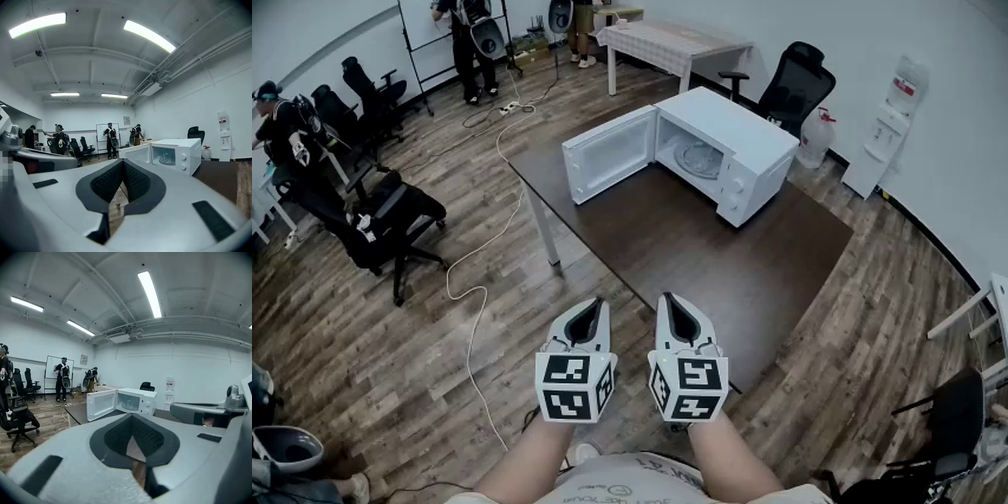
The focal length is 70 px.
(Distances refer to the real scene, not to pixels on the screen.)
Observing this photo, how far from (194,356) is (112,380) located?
3.669 meters

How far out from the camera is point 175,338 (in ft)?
7.772

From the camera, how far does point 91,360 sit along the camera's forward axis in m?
4.509

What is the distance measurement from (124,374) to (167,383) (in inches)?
74.50

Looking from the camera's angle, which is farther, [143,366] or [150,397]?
[143,366]

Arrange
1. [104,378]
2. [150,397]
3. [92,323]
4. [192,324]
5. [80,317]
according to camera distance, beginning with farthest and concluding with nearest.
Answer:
[104,378]
[92,323]
[80,317]
[192,324]
[150,397]

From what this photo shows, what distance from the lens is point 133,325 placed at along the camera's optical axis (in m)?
2.106

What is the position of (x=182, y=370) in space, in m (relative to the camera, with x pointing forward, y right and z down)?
(2.216, 1.988, -0.253)

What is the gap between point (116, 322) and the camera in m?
2.758

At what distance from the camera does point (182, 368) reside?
7.252 feet

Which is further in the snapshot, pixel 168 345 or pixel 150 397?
pixel 168 345

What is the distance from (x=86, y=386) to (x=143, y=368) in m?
2.590

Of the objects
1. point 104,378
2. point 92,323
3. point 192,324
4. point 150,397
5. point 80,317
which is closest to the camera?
point 150,397

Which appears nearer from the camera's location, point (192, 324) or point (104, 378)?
point (192, 324)

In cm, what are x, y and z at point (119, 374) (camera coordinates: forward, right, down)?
(356.5, -32.1, -15.4)

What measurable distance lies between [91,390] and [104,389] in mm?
1240

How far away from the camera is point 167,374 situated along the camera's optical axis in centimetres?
248.1

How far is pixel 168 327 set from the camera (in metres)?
2.204

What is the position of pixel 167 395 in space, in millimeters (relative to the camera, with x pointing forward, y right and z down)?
(2260, 1400, 615)

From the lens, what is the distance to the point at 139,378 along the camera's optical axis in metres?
3.024

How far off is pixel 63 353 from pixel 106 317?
2.635 m

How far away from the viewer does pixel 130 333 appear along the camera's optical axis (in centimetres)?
275.9

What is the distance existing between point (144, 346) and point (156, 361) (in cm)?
87.6
